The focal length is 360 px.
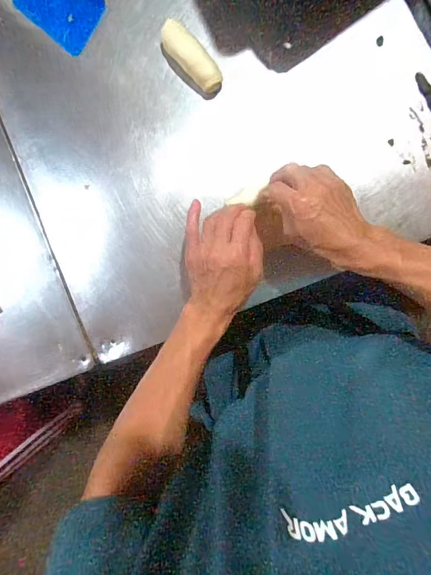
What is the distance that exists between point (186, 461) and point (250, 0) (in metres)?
0.572

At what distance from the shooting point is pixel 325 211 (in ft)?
1.187

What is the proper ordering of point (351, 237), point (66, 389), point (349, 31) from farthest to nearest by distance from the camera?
point (66, 389)
point (349, 31)
point (351, 237)

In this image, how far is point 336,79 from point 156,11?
26.9 cm

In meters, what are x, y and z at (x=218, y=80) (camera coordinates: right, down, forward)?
(0.003, -0.274, 0.456)

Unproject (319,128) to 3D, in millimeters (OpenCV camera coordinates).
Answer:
(139, -214, 473)

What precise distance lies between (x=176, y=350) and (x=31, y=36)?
0.503 metres

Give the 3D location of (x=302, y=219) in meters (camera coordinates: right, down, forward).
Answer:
(0.088, -0.071, 0.367)

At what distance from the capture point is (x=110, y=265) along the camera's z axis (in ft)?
1.706

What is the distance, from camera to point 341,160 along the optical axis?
0.478 metres

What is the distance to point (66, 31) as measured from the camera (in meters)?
0.483

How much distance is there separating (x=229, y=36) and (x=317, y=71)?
13.1cm

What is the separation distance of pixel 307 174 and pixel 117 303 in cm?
31.7

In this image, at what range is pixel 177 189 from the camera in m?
0.491

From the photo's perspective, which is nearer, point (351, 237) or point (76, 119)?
point (351, 237)

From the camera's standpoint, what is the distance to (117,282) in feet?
1.711

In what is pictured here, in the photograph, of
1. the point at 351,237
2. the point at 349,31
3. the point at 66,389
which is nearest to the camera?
the point at 351,237

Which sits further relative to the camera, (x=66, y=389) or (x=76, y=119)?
(x=66, y=389)

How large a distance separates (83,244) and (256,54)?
36.2cm

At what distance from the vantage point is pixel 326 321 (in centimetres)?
42.3

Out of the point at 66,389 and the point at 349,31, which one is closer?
the point at 349,31

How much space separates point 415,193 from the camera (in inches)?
18.76

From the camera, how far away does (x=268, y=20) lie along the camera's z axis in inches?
18.38
